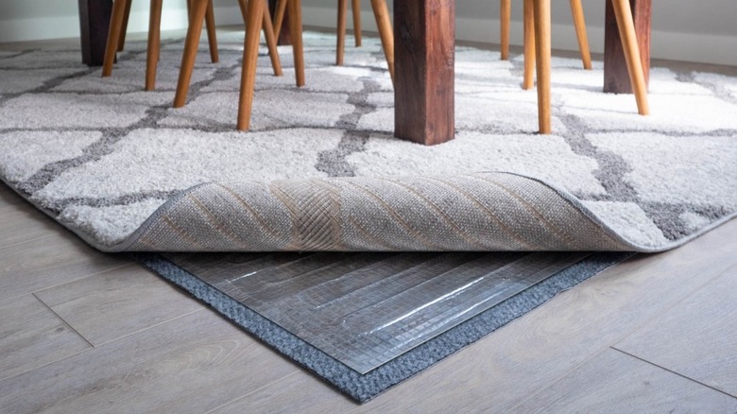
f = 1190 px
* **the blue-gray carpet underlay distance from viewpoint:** 4.3 feet
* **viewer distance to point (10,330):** 4.6 feet
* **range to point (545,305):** 4.7 feet
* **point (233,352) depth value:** 4.4 feet
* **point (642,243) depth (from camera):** 5.2 feet
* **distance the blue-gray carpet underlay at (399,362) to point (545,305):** 0.8 feet
